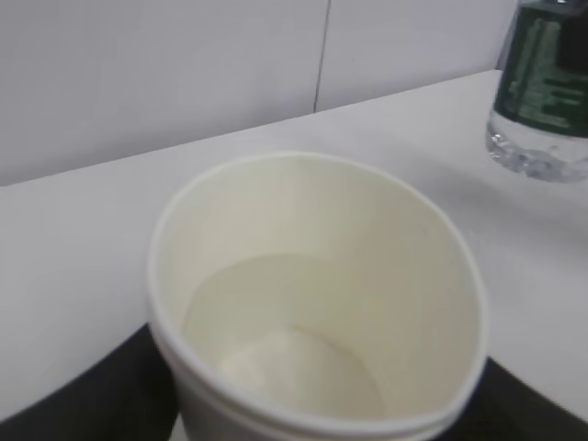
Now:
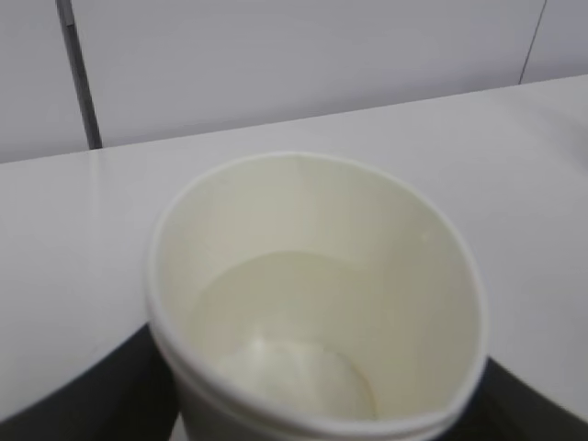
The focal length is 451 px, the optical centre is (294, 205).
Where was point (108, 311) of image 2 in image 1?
out of view
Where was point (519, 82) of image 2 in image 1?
[315, 110]
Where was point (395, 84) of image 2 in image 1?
[194, 122]
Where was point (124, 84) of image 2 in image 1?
out of view
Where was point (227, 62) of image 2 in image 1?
out of view
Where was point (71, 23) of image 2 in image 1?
out of view
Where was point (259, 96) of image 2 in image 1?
[39, 145]
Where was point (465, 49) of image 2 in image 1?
[258, 86]
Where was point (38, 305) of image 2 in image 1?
out of view
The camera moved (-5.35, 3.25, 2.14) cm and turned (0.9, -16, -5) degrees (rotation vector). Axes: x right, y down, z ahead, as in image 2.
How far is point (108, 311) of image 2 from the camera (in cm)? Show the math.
In image 1: out of view, so can't triangulate
Depth by eye: about 18.5 cm
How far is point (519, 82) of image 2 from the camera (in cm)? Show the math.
In image 1: (315, 110)
Lens distortion: small
With the camera's turn undone = (315, 110) rotated by (-0.9, 16, 5) degrees = (455, 120)
Shift in x = 455 - 519 = -64 px
Pixels from centre = 455 - 294 = 161 px
Depth = (focal length * move right - pixels from centre * move ahead) / shift = (451 * (-5.35) - 161 * 2.14) / (-64) = (-2412.85 - 344.54) / (-64) = -2757.39 / (-64) = 43.1 cm
